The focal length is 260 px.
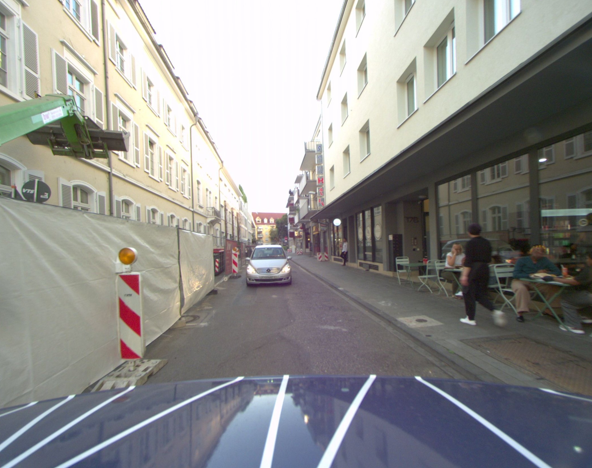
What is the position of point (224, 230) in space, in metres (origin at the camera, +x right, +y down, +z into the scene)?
(-10.69, -0.48, 37.49)

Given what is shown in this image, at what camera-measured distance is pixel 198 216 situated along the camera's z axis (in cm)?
2366

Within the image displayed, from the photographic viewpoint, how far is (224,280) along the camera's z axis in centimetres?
1174

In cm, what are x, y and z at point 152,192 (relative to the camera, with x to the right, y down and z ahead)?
(-817, -233, 1440)

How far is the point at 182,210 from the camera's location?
19498 millimetres

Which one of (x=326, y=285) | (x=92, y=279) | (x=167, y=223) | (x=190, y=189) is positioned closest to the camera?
(x=92, y=279)

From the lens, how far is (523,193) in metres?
8.63

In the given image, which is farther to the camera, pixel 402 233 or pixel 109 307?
pixel 402 233

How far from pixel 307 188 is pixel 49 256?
80.7 feet

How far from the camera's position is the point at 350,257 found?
1612 centimetres

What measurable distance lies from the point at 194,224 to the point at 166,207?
19.0 ft

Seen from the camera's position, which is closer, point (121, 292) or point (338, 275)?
point (121, 292)

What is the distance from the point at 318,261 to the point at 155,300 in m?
19.2

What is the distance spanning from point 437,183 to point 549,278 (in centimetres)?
384

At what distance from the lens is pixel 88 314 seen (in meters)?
2.56

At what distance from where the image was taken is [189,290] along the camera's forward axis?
18.3ft

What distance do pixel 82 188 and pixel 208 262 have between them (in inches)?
235

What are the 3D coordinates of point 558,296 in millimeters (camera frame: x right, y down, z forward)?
(3819, 915, 3858)

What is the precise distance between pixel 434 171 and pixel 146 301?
7772mm

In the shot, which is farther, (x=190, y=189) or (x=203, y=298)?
(x=190, y=189)

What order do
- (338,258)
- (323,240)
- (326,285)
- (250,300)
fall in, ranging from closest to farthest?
(250,300) → (326,285) → (338,258) → (323,240)

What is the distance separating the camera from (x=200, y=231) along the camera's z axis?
24.9m

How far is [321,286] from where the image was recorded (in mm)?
10608
